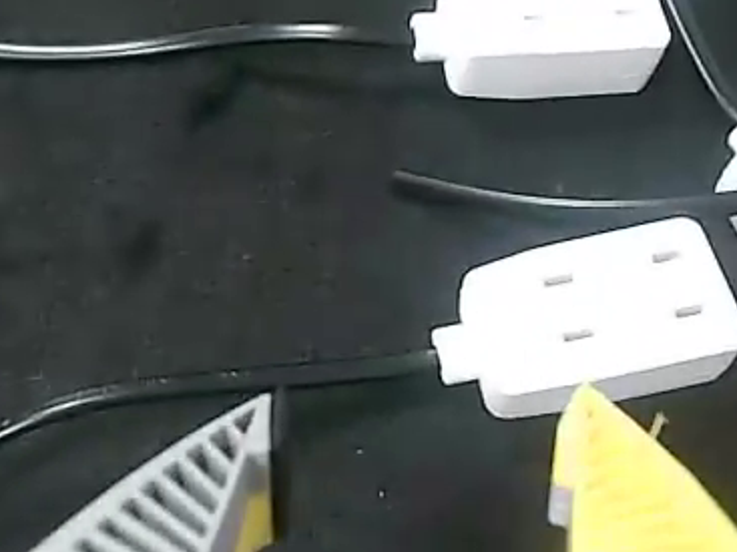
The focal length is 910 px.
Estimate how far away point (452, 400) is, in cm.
18.8
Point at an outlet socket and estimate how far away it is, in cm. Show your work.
Position in the image: (589, 318)
Endpoints: (439, 355), (731, 290)
Size in pixels = √((731 - 439)² + (355 - 290)²) = 299 px
Physical size ≈ 5.7 cm
Depth = focal length × physical size / size in pixels = 910 × 5.7 / 299 = 17.3 cm
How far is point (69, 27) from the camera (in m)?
0.23
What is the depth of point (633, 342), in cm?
17.4
